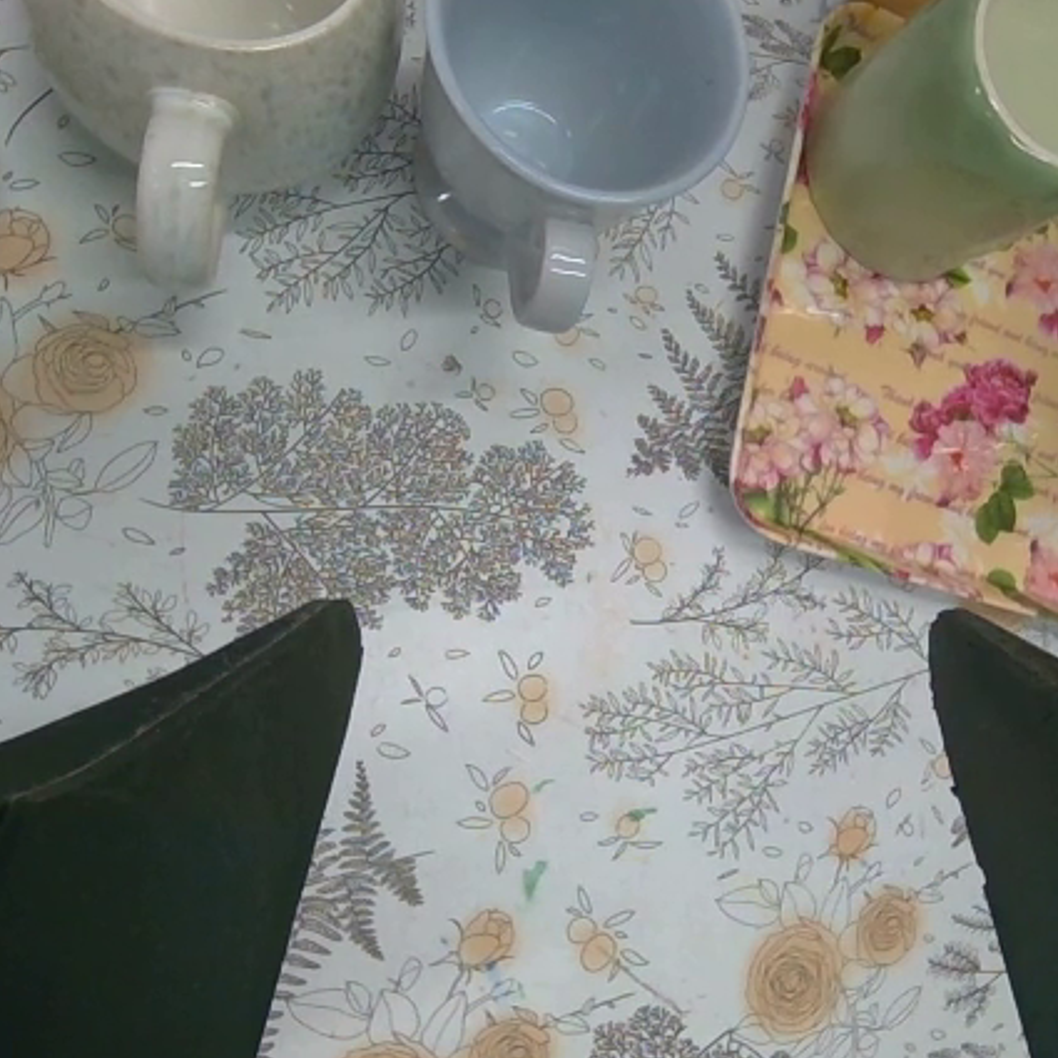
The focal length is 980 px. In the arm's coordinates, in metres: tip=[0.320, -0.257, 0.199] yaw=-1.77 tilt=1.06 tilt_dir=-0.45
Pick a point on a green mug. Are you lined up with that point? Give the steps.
Green mug: at (999, 110)
Spot straight below the gripper: (419, 633)
Error right in the picture ≈ 0.148 m
Error up in the picture ≈ 0.158 m
Picture right, in the arm's axes = (cos(yaw), sin(yaw)) = (cos(-1.77), sin(-1.77)) = (-0.198, -0.980)
Picture up, in the arm's axes = (-sin(yaw), cos(yaw)) = (0.980, -0.198)
Move = error right × picture right + error up × picture up = 0.148 × (-0.198, -0.980) + 0.158 × (0.980, -0.198) = (0.126, -0.176) m
Goal = tip + move = (0.320, -0.257) + (0.126, -0.176) = (0.446, -0.433) m
Length of the move = √(0.126² + (-0.176)²) = 0.216 m
Lined up (within 0.02 m)? 0.216 ≥ 0.02, so no
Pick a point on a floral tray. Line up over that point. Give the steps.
Floral tray: at (904, 441)
Spot straight below the gripper: (419, 633)
Error right in the picture ≈ 0.181 m
Error up in the picture ≈ 0.075 m
Picture right, in the arm's axes = (cos(yaw), sin(yaw)) = (cos(-1.77), sin(-1.77)) = (-0.198, -0.980)
Picture up, in the arm's axes = (-sin(yaw), cos(yaw)) = (0.980, -0.198)
Move = error right × picture right + error up × picture up = 0.181 × (-0.198, -0.980) + 0.075 × (0.980, -0.198) = (0.038, -0.192) m
Goal = tip + move = (0.320, -0.257) + (0.038, -0.192) = (0.358, -0.449) m
Length of the move = √(0.038² + (-0.192)²) = 0.196 m
Lined up before moving (within 0.02 m)? 0.196 ≥ 0.02, so no
